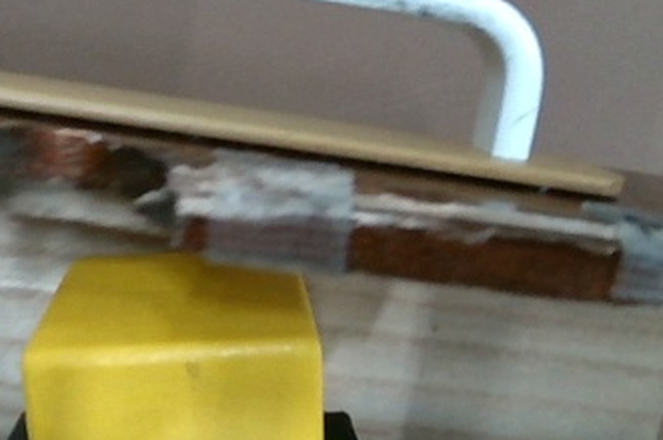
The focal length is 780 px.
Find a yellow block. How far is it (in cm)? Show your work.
Position in the image: (173, 367)
Endpoints: (29, 432), (321, 420)
Size in the image = sqrt((321 - 29)**2 + (432 - 420)**2) = 292 px
True size ~ 4.8 cm
Distance = focal length * true size / size in the image = 780 * 4.8 / 292 = 12.8 cm
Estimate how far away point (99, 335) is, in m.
0.13
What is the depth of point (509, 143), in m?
0.14
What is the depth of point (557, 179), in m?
0.14
